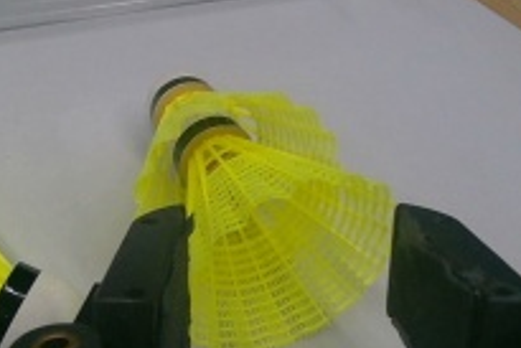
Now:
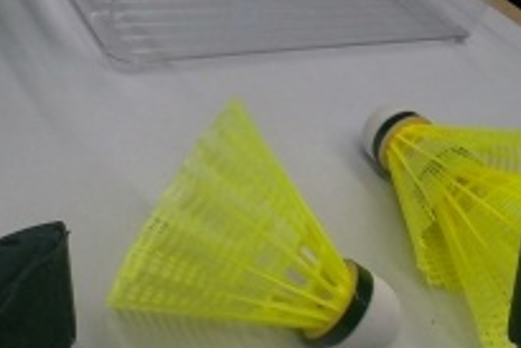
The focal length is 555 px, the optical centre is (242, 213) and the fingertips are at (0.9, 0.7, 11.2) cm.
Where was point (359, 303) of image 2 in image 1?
out of view
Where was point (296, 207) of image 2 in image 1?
out of view
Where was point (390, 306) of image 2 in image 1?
[54, 313]
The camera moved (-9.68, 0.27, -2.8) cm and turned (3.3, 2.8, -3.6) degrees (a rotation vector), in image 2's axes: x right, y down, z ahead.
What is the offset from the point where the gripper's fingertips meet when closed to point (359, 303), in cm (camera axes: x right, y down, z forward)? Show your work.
Same point in image 1: out of view, so can't triangulate
Depth by eye ≈ 15.4 cm
Right of the camera = (x - centre x) · depth / focal length = (359 - 242) · 15.4 / 555 = 3.2 cm
Down from the camera = (y - centre y) · depth / focal length = (303 - 213) · 15.4 / 555 = 2.5 cm
From the fingertips = (right, down, depth) - fingertips = (3.2, 2.5, 15.4) - (0.9, 0.7, 11.2) = (2.3, 1.8, 4.2) cm
Between the fingers? no
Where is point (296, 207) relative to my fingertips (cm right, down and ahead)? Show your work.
Same point in image 1: out of view, so can't triangulate
Depth by eye ≈ 14.6 cm
Right of the camera = (x - centre x) · depth / focal length = (296 - 242) · 14.6 / 555 = 1.4 cm
Down from the camera = (y - centre y) · depth / focal length = (207 - 213) · 14.6 / 555 = -0.2 cm
From the fingertips = (right, down, depth) - fingertips = (1.4, -0.2, 14.6) - (0.9, 0.7, 11.2) = (0.5, -0.9, 3.4) cm
Between the fingers? no
